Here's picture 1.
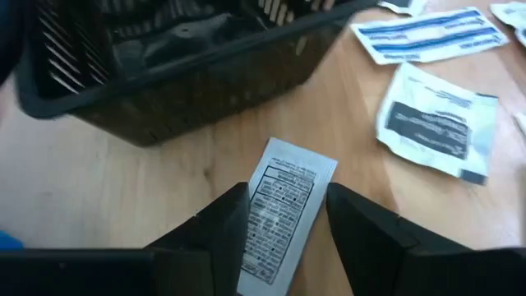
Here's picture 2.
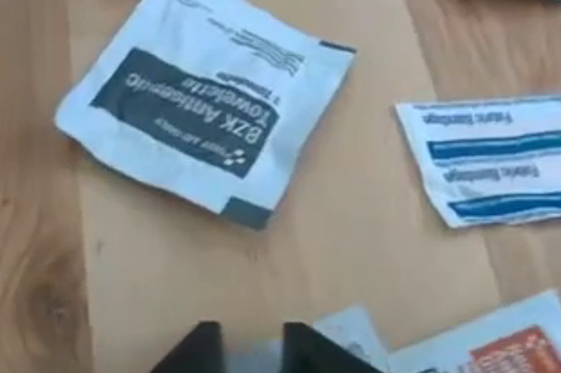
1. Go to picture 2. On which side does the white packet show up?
left
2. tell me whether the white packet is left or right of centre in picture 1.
right
